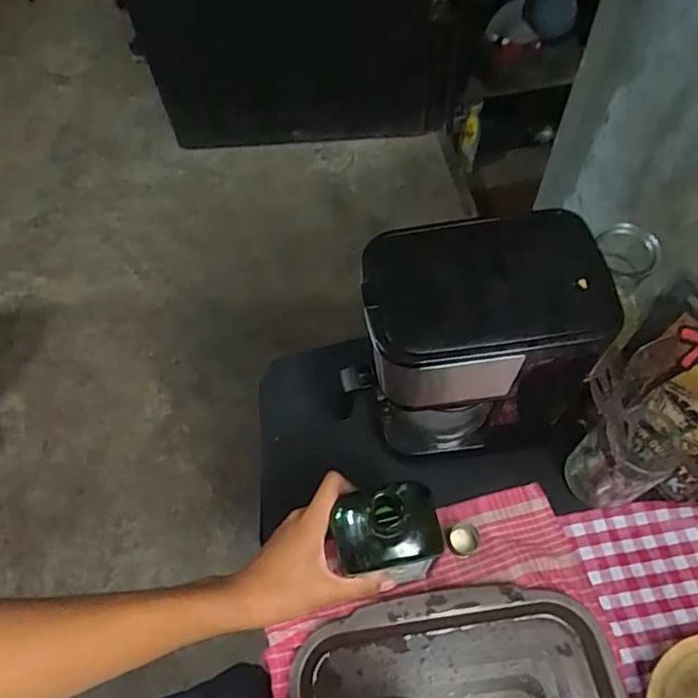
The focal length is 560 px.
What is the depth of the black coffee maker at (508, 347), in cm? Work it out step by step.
Edges: (364, 318), (623, 318)
True size ~ 25.6 cm
Size in the image = 623 - 364 = 259 px
Distance = focal length * true size / size in the image = 560 * 25.6 / 259 = 55.4 cm
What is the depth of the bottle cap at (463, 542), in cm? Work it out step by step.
Edges: (463, 523), (463, 557)
True size ~ 3.7 cm
Size in the image = 557 - 523 = 34 px
Distance = focal length * true size / size in the image = 560 * 3.7 / 34 = 60.9 cm
